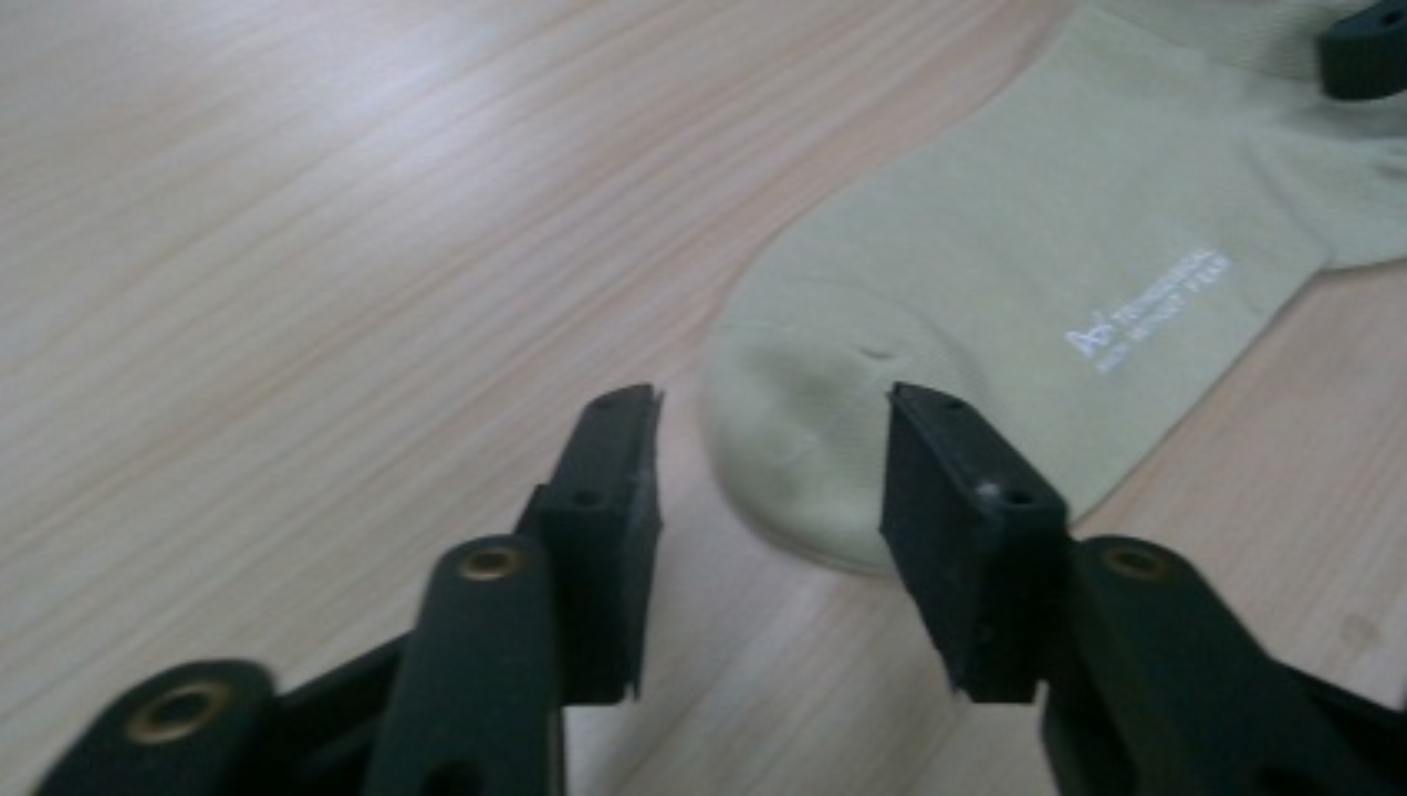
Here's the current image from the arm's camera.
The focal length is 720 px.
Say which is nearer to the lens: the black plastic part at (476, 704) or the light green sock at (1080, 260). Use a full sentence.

Looking at the black plastic part at (476, 704) and the light green sock at (1080, 260), what sits nearer the lens is the black plastic part.

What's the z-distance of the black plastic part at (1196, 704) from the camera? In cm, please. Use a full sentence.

The distance between the lens and the black plastic part at (1196, 704) is 6.5 centimeters.

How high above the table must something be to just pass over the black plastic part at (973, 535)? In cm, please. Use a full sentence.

The top of the black plastic part at (973, 535) is 4.3 centimeters above the table.

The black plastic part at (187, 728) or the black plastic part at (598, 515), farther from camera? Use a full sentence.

Between the black plastic part at (187, 728) and the black plastic part at (598, 515), the more distant from the lens is the black plastic part at (598, 515).

